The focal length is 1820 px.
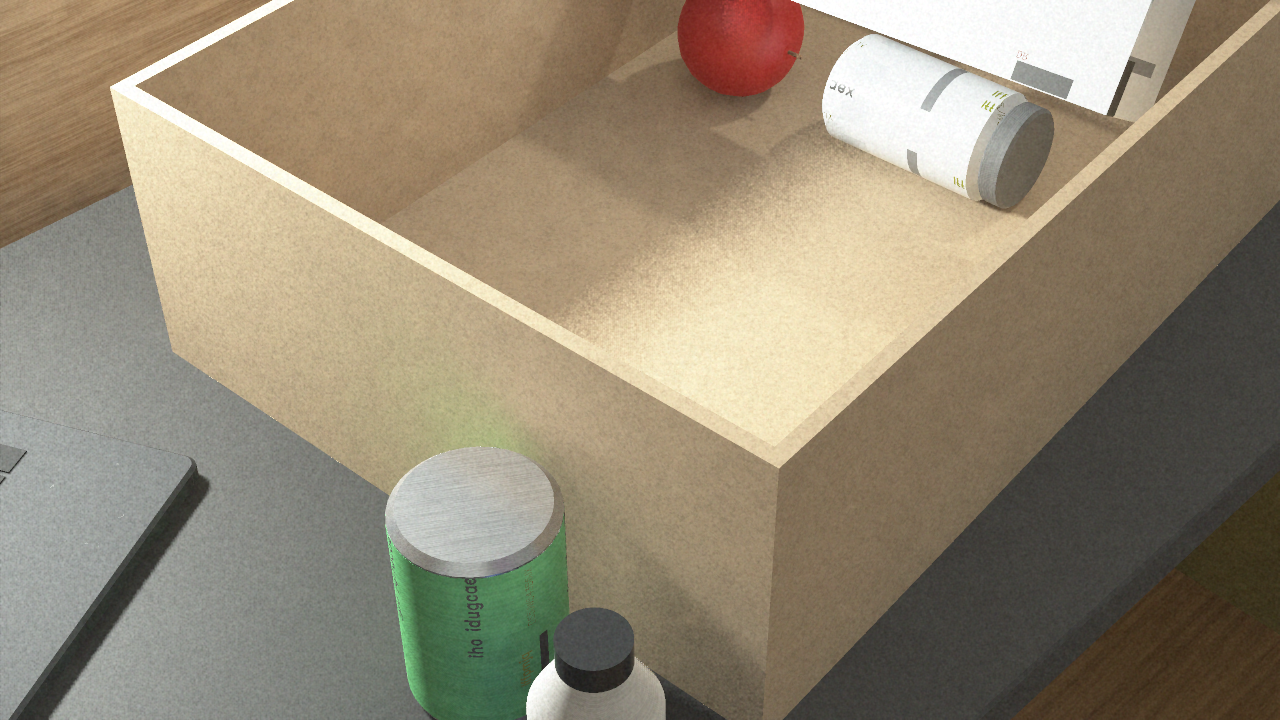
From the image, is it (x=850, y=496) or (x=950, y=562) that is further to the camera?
(x=950, y=562)

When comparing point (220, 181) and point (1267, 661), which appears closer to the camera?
point (220, 181)

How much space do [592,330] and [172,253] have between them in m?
0.226

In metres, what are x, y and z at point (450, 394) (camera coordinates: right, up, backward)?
(-0.085, -0.015, -0.813)

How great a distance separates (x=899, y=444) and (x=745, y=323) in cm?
24.2

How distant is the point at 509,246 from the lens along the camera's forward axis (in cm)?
104.9

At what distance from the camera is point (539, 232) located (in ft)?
3.472

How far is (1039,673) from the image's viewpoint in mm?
834

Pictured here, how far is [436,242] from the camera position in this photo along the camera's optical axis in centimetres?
105.2

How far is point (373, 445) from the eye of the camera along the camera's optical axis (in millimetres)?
889

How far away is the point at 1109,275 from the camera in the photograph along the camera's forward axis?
89.1 centimetres

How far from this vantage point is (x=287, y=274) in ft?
2.804

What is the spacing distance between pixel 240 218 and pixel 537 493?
21.5 centimetres

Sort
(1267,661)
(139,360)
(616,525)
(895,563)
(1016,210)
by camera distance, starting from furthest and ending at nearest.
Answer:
(1267,661) > (1016,210) > (139,360) > (895,563) > (616,525)

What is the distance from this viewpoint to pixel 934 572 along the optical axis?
0.867 meters

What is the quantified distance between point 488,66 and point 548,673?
490mm

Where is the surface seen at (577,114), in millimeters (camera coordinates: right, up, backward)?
(-39, 155, -1147)
